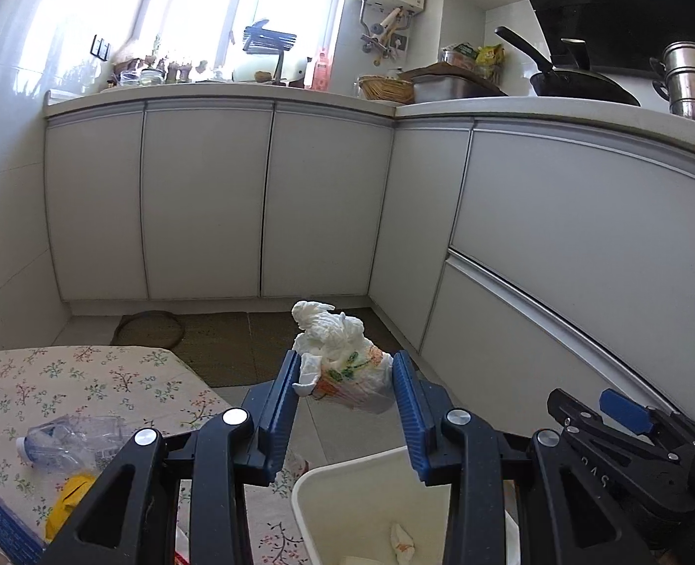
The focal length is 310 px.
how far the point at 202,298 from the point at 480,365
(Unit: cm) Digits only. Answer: 85.9
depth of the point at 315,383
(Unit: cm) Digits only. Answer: 11.0
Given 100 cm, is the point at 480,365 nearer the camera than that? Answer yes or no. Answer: yes
